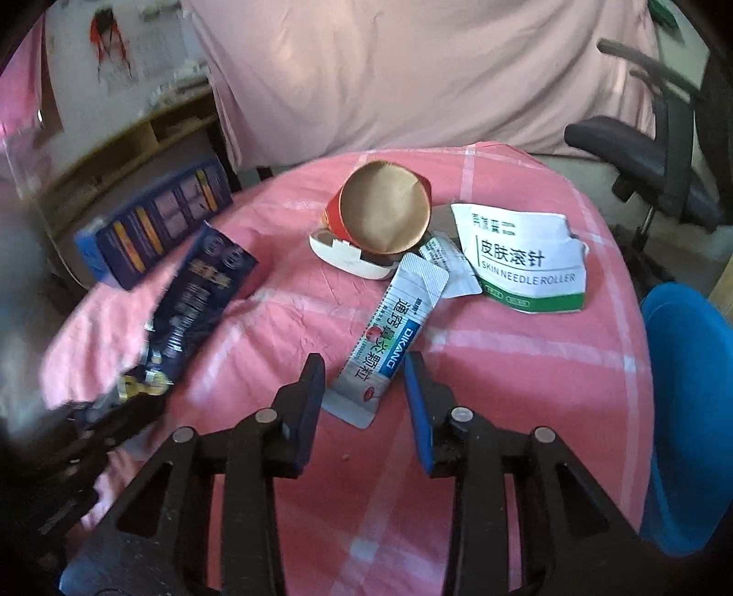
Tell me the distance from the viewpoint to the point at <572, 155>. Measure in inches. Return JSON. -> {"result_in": 28.1}
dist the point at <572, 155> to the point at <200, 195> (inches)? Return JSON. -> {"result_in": 44.0}
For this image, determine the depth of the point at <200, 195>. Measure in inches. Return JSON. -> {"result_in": 11.0}
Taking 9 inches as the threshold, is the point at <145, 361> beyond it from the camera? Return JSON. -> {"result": false}
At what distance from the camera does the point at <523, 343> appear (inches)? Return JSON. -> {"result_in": 4.2}
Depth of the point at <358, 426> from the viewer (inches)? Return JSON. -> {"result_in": 4.0}
